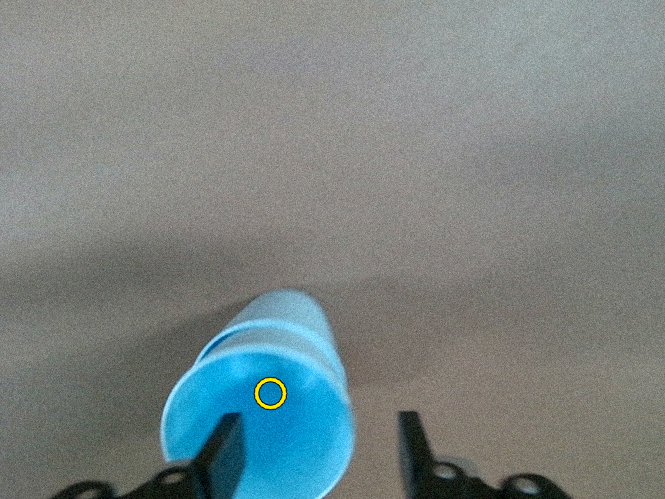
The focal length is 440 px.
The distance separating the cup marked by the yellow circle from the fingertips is 78 millimeters.
